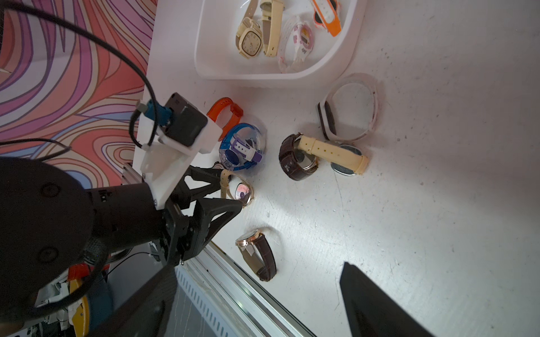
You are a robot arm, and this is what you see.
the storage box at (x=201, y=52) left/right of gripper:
left
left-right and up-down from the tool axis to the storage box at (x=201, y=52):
left by 4.3 in, up by 4.3 in
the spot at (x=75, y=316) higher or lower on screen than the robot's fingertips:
lower
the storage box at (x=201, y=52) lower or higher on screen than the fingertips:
higher
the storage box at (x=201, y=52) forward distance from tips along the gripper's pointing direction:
12.4 in
